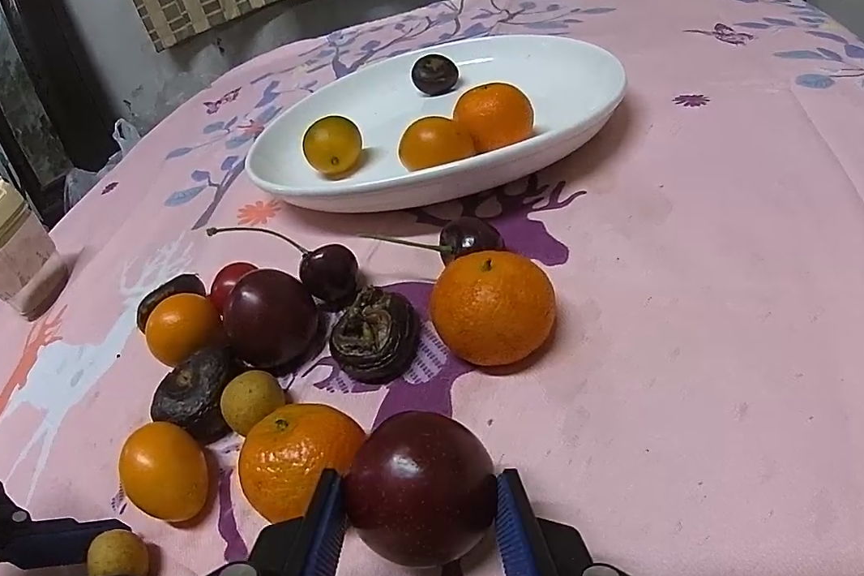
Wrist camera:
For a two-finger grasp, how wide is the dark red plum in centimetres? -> 3.7 cm
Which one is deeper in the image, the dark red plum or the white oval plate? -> the white oval plate
